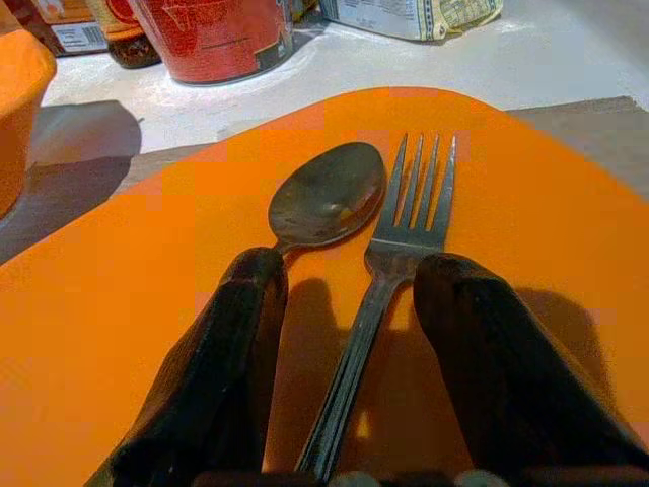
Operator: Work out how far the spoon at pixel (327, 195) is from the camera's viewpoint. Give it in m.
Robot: 0.141
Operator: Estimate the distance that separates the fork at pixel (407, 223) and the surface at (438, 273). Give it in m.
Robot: 0.046
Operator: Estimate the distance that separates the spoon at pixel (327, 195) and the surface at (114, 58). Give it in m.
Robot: 0.310
